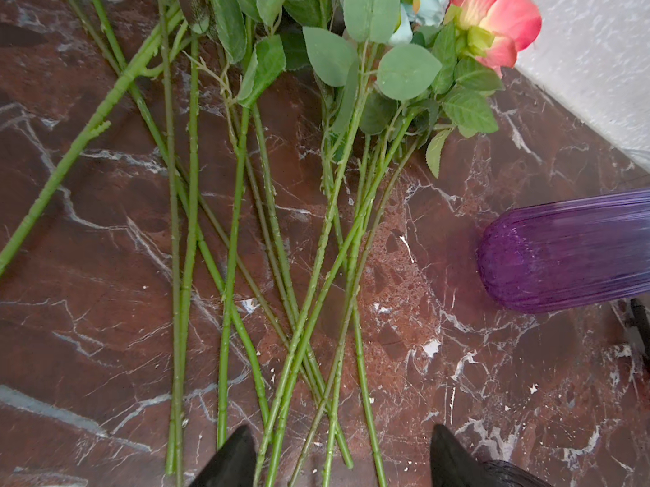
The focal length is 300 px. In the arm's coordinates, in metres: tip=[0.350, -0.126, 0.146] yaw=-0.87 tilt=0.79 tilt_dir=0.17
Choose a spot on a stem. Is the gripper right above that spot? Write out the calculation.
Stem: pixel (97, 125)
Where the gripper would land: (249, 383)
Offset right in the picture ~ -0.099 m
Offset up in the picture ~ 0.145 m
Picture right, in the arm's axes = (cos(yaw), sin(yaw)) = (cos(-0.87), sin(-0.87)) = (0.645, -0.764)
Picture up, in the arm's axes = (-sin(yaw), cos(yaw)) = (0.764, 0.645)
Move = offset right * picture right + offset up * picture up = -0.099 * (0.645, -0.764) + 0.145 * (0.764, 0.645) = (0.047, 0.169) m
Goal = tip + move = (0.350, -0.126) + (0.047, 0.169) = (0.397, 0.043) m
Distance to move = sqrt(0.047**2 + 0.169**2) = 0.175 m
Lined up (within 0.02 m)? 0.175 >= 0.02, so no
